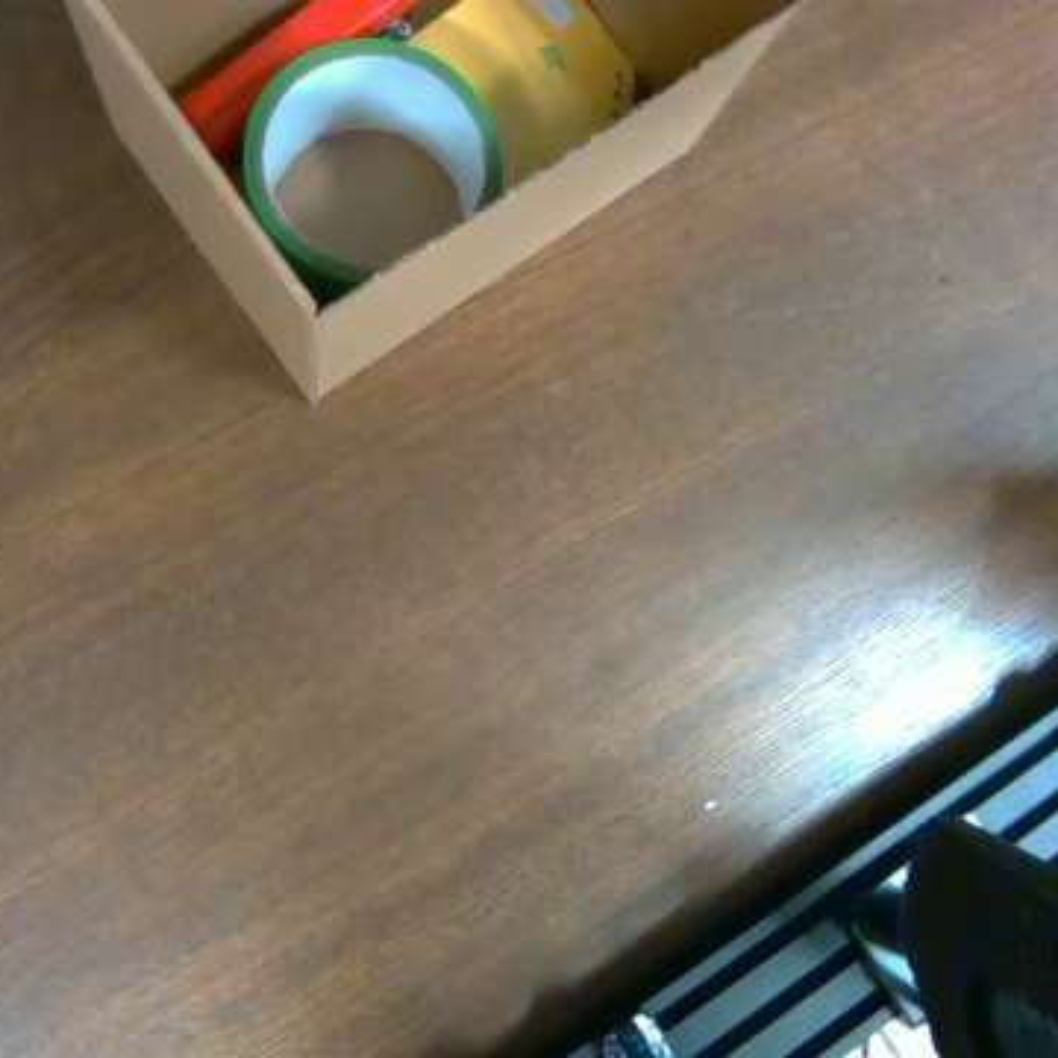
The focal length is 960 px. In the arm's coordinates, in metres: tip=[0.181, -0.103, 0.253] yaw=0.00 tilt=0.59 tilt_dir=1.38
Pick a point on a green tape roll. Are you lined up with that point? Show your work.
Green tape roll: pixel (354, 86)
Spot straight below the gripper: (358, 705)
Error right in the picture ~ -0.008 m
Error up in the picture ~ 0.225 m
Picture right, in the arm's axes = (cos(yaw), sin(yaw)) = (cos(0.00), sin(0.00)) = (1.000, 0.000)
Picture up, in the arm's axes = (-sin(yaw), cos(yaw)) = (0.000, 1.000)
Move = error right * picture right + error up * picture up = -0.008 * (1.000, 0.000) + 0.225 * (0.000, 1.000) = (-0.008, 0.225) m
New position = tip + move = (0.181, -0.103) + (-0.008, 0.225) = (0.173, 0.122) m
Length of the move = sqrt((-0.008)**2 + 0.225**2) = 0.225 m
Lined up (within 0.02 m)? 0.225 >= 0.02, so no
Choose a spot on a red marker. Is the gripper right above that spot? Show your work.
Red marker: pixel (218, 98)
Spot straight below the gripper: (358, 705)
Error right in the picture ~ -0.056 m
Error up in the picture ~ 0.217 m
Picture right, in the arm's axes = (cos(yaw), sin(yaw)) = (cos(0.00), sin(0.00)) = (1.000, 0.000)
Picture up, in the arm's axes = (-sin(yaw), cos(yaw)) = (0.000, 1.000)
Move = error right * picture right + error up * picture up = -0.056 * (1.000, 0.000) + 0.217 * (0.000, 1.000) = (-0.056, 0.217) m
New position = tip + move = (0.181, -0.103) + (-0.056, 0.217) = (0.125, 0.114) m
Length of the move = sqrt((-0.056)**2 + 0.217**2) = 0.224 m
Lined up (within 0.02 m)? 0.224 >= 0.02, so no
